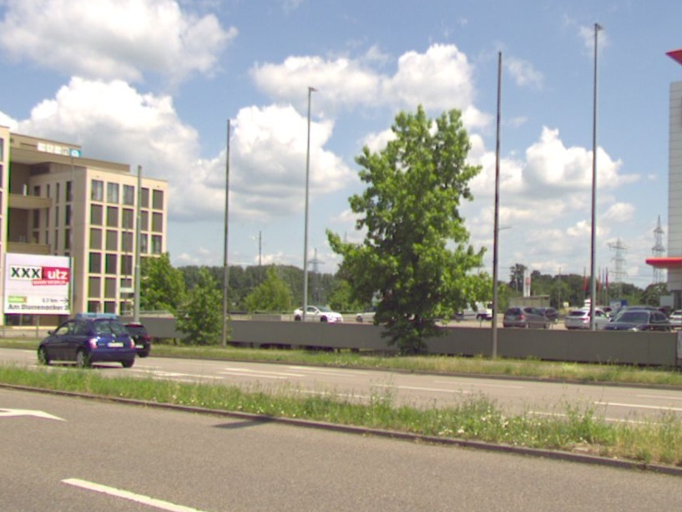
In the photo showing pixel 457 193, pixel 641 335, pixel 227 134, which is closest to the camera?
pixel 641 335

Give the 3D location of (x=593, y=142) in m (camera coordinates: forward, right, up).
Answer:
(35.21, 10.88, 4.74)

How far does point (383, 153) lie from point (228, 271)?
10897 mm

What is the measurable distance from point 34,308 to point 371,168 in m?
38.5

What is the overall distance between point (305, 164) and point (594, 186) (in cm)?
1767

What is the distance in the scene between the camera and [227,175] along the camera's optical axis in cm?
4280

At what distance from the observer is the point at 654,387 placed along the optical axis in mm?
20921

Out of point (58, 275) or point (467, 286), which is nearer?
point (467, 286)

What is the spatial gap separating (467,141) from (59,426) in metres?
25.8

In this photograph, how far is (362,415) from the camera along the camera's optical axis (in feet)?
36.3

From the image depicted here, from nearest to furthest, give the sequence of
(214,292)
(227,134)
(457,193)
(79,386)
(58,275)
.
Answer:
(79,386) < (457,193) < (227,134) < (214,292) < (58,275)

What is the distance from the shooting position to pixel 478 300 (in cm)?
3465

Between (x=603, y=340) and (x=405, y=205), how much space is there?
1002 cm

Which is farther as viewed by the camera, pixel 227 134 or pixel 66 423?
pixel 227 134

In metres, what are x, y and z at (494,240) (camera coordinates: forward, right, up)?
(30.72, 5.76, 0.56)

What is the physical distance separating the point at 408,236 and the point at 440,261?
362 centimetres

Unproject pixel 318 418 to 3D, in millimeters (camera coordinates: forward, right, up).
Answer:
(10484, -267, -1986)

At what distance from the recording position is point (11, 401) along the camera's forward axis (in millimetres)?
14528

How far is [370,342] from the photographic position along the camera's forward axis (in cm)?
4250

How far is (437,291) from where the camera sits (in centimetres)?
3347

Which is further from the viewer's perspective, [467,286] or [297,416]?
[467,286]

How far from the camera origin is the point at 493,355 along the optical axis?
30532 mm

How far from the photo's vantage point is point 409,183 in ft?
106
